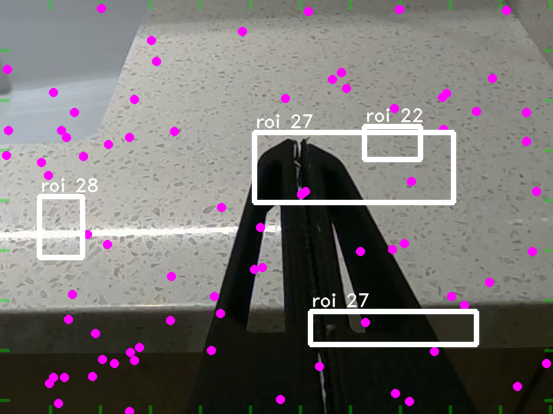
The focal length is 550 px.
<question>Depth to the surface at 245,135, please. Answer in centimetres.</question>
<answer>33.5</answer>
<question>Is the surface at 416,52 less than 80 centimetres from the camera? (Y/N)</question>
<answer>Y</answer>
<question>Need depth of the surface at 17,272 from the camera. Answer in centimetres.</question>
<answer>26.6</answer>
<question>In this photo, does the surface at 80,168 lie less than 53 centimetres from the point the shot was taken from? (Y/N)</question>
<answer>Y</answer>
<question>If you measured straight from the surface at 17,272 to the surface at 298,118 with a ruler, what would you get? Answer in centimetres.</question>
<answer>18.4</answer>
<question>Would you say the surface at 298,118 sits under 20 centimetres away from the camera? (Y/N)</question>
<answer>N</answer>
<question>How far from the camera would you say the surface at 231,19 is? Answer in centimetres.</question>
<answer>45.0</answer>
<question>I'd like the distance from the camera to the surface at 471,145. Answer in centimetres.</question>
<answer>31.9</answer>
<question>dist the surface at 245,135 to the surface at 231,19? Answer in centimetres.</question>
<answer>16.2</answer>
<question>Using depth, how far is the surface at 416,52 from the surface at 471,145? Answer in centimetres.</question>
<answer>10.7</answer>
